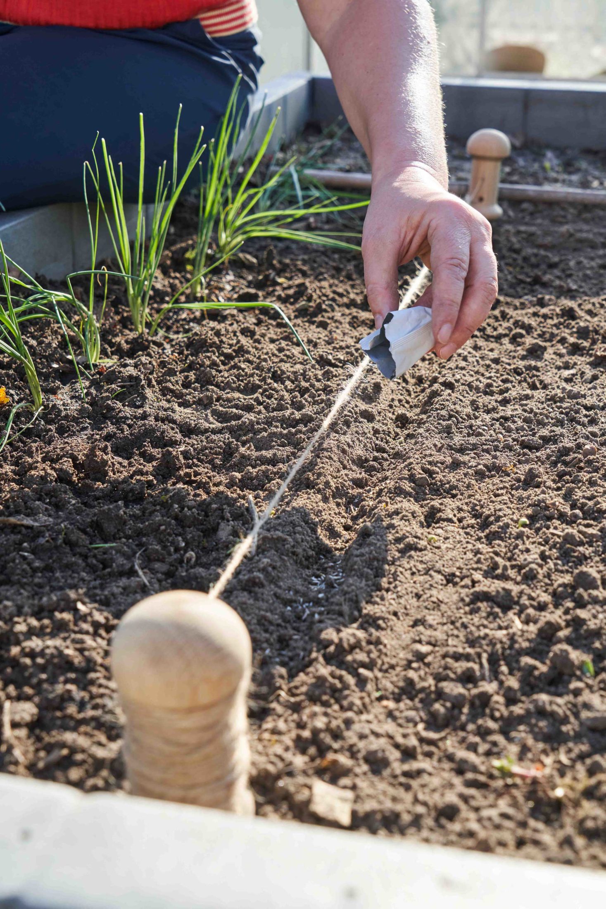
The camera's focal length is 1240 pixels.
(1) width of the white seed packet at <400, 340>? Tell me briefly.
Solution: The real width of the white seed packet at <400, 340> is roughly 1.3in.
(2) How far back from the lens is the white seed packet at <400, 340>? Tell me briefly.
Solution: The depth of the white seed packet at <400, 340> is 32.0in.
